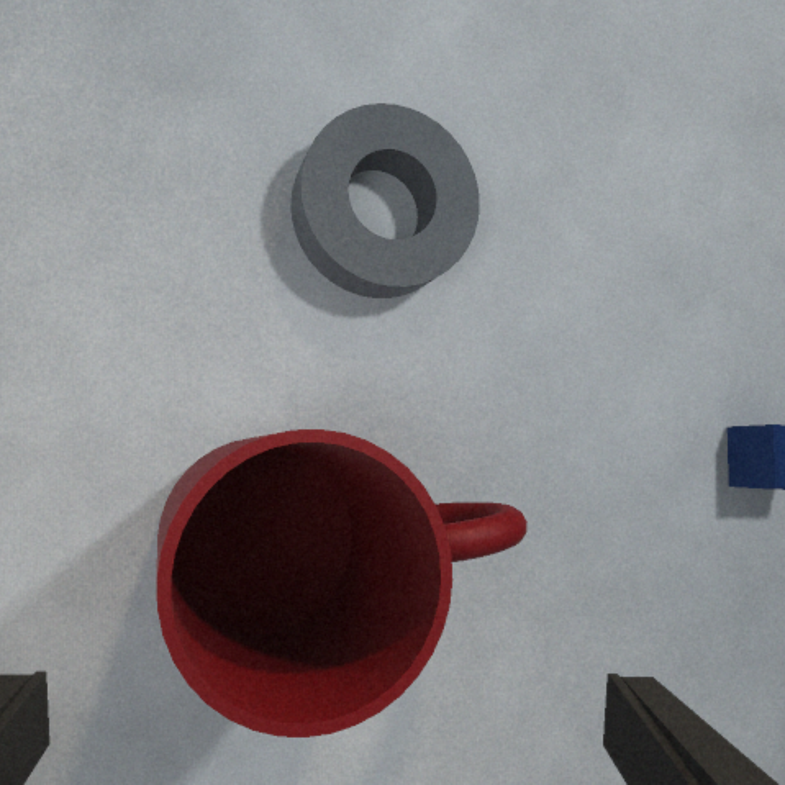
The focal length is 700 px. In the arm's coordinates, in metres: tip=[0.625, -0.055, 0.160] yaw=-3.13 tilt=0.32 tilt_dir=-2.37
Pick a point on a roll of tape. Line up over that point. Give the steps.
Roll of tape: pixel (405, 159)
Where the gripper would land: (241, 577)
Offset right in the picture ≈ 0.054 m
Offset up in the picture ≈ 0.144 m
Picture right, in the arm's axes = (cos(yaw), sin(yaw)) = (cos(-3.13), sin(-3.13)) = (-1.000, -0.012)
Picture up, in the arm's axes = (-sin(yaw), cos(yaw)) = (0.012, -1.000)
Move = offset right × picture right + offset up × picture up = 0.054 × (-1.000, -0.012) + 0.144 × (0.012, -1.000) = (-0.052, -0.145) m
Goal = tip + move = (0.625, -0.055) + (-0.052, -0.145) = (0.573, -0.200) m
Distance to move = √((-0.052)² + (-0.145)²) = 0.154 m
Lined up before moving (within 0.02 m)? 0.154 ≥ 0.02, so no
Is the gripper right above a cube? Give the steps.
Cube: pixel (777, 458)
Where the gripper would land: (241, 577)
Offset right in the picture ≈ 0.198 m
Offset up in the picture ≈ 0.040 m
Picture right, in the arm's axes = (cos(yaw), sin(yaw)) = (cos(-3.13), sin(-3.13)) = (-1.000, -0.012)
Picture up, in the arm's axes = (-sin(yaw), cos(yaw)) = (0.012, -1.000)
Move = offset right × picture right + offset up × picture up = 0.198 × (-1.000, -0.012) + 0.040 × (0.012, -1.000) = (-0.198, -0.042) m
Goal = tip + move = (0.625, -0.055) + (-0.198, -0.042) = (0.427, -0.097) m
Distance to move = √((-0.198)² + (-0.042)²) = 0.202 m
Lined up (within 0.02 m)? 0.202 ≥ 0.02, so no
